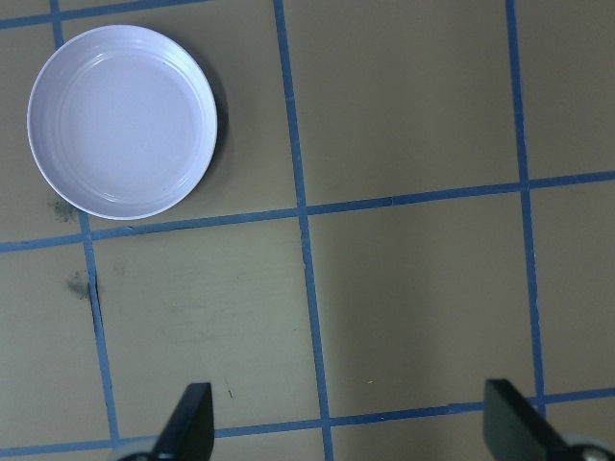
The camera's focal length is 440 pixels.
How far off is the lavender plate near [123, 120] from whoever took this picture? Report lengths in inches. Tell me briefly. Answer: The depth is 18.7 inches.
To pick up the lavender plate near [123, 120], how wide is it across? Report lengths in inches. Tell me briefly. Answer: That'd be about 7.7 inches.
